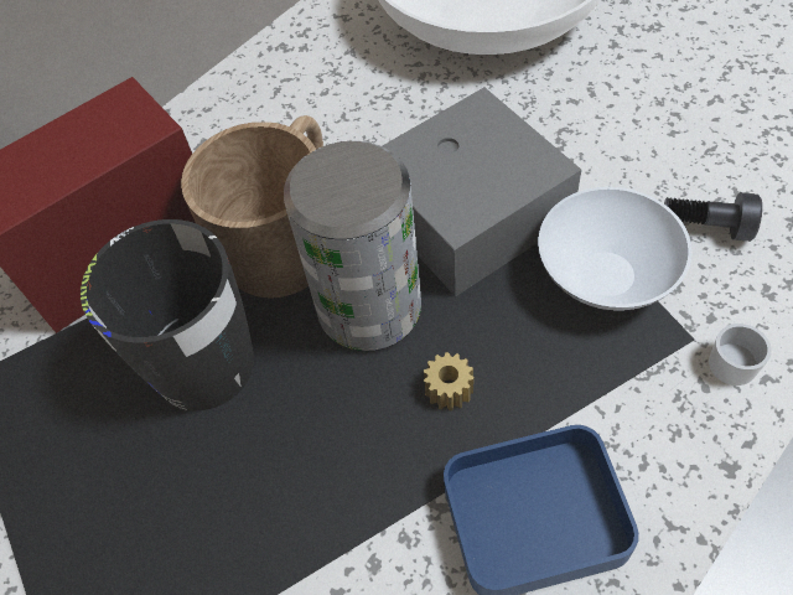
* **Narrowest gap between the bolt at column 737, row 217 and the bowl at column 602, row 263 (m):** 0.014
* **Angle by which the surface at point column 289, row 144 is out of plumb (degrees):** 0
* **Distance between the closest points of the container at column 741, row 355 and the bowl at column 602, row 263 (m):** 0.035
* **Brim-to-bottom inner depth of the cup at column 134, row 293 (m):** 0.092
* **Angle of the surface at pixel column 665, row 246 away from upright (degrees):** 39
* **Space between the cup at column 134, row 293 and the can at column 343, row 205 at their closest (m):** 0.037
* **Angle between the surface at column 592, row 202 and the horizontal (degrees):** 60
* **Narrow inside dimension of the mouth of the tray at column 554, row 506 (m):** 0.069
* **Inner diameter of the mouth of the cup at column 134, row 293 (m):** 0.072
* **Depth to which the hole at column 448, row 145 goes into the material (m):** 0.003
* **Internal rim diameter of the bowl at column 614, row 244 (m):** 0.086
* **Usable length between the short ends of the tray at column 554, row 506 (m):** 0.083
